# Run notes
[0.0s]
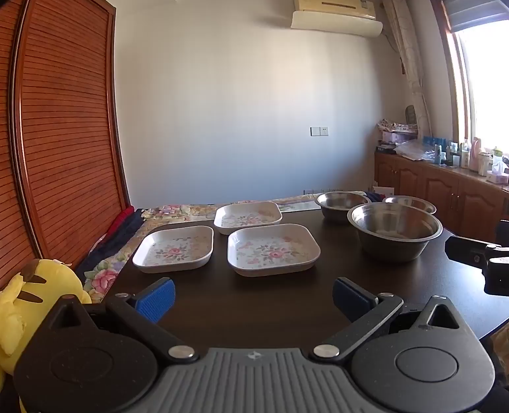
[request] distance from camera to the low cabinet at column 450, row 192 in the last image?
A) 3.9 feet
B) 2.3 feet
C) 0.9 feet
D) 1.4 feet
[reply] A
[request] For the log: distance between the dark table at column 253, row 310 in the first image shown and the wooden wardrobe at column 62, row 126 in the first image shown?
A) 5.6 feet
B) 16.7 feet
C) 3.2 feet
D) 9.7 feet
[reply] C
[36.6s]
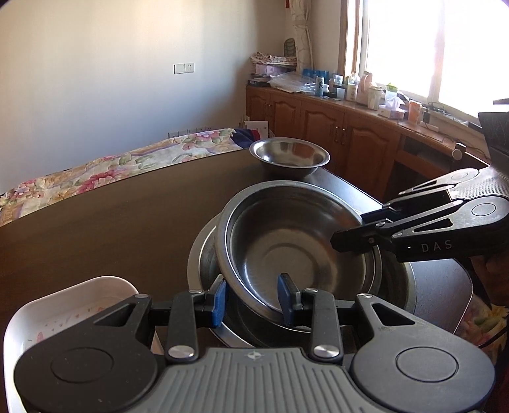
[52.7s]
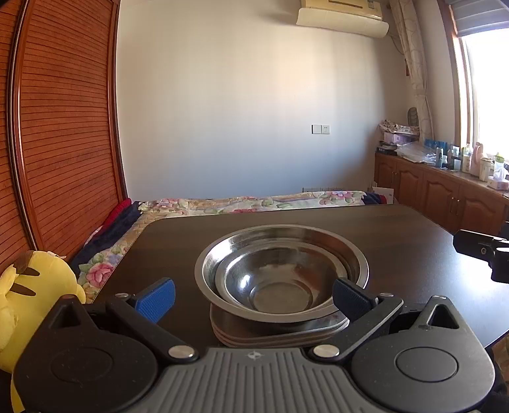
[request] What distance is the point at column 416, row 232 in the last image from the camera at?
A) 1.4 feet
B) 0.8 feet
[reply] A
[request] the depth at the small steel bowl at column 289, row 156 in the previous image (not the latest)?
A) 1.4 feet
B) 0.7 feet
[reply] A
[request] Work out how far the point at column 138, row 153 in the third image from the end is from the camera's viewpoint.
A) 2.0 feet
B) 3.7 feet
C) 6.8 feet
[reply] C
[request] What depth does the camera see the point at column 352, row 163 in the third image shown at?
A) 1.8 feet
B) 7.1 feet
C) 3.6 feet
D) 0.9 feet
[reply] B
